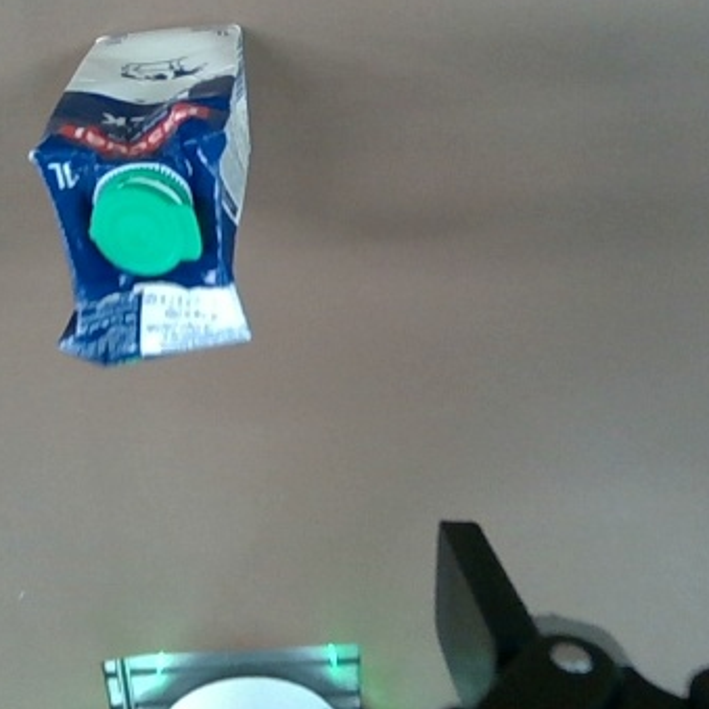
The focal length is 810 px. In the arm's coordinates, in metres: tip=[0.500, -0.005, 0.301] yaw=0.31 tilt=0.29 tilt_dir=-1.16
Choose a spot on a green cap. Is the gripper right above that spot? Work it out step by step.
Green cap: pixel (145, 226)
Where the gripper would land: (213, 310)
Gap right in the picture ≈ -0.020 m
Gap up in the picture ≈ 0.029 m
Picture right, in the arm's axes = (cos(yaw), sin(yaw)) = (cos(0.31), sin(0.31)) = (0.952, 0.305)
Picture up, in the arm's axes = (-sin(yaw), cos(yaw)) = (-0.305, 0.952)
Move = gap right × picture right + gap up × picture up = -0.020 × (0.952, 0.305) + 0.029 × (-0.305, 0.952) = (-0.028, 0.022) m
Target = tip + move = (0.500, -0.005) + (-0.028, 0.022) = (0.472, 0.017) m
Length of the move = √((-0.028)² + 0.022²) = 0.036 m
Lined up (within 0.02 m)? 0.036 ≥ 0.02, so no
